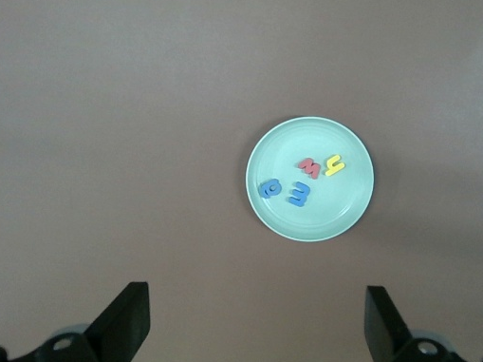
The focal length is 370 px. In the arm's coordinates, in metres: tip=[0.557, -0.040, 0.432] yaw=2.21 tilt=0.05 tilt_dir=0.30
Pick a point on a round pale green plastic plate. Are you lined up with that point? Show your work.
Round pale green plastic plate: at (338, 200)
Where the gripper would land: (279, 166)
Gap right in the picture: about 0.095 m
Gap up in the picture: about -0.057 m
Picture right, in the arm's axes = (cos(yaw), sin(yaw)) = (cos(2.21), sin(2.21)) = (-0.597, 0.803)
Picture up, in the arm's axes = (-sin(yaw), cos(yaw)) = (-0.803, -0.597)
Move = gap right * picture right + gap up * picture up = 0.095 * (-0.597, 0.803) + (-0.057) * (-0.803, -0.597) = (-0.011, 0.110) m
Goal = tip + move = (0.557, -0.040) + (-0.011, 0.110) = (0.546, 0.070) m
Distance to move = sqrt((-0.011)^2 + 0.110^2) = 0.111 m
Lined up (within 0.02 m)? 0.111 >= 0.02, so no
